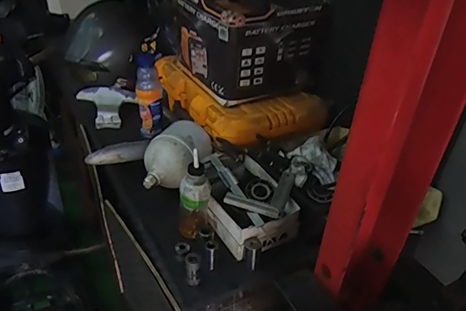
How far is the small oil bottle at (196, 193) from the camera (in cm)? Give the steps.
Opposite edges: (195, 148), (194, 239)
Actual size ~ 16.9 cm
Apparent size = sqrt((195 - 194)**2 + (239 - 148)**2) = 91 px
Focal length ~ 410 px
Depth = focal length * actual size / apparent size = 410 * 16.9 / 91 = 76.1 cm
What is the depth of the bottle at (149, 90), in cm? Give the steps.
Opposite edges: (144, 52), (154, 136)
Actual size ~ 21.0 cm
Apparent size = sqrt((154 - 144)**2 + (136 - 52)**2) = 85 px
Depth = focal length * actual size / apparent size = 410 * 21.0 / 85 = 101.3 cm
